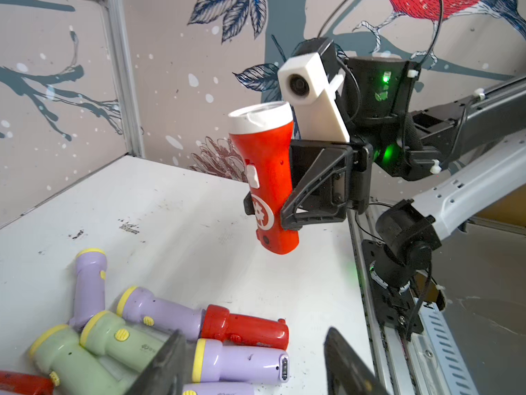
The red flashlight seen at (260, 124) lies ahead of the gripper tips, along the gripper axis, by 9.7 cm.
From the wrist cam's viewpoint, getting the tool on the red flashlight seen at (260, 124) means going up.
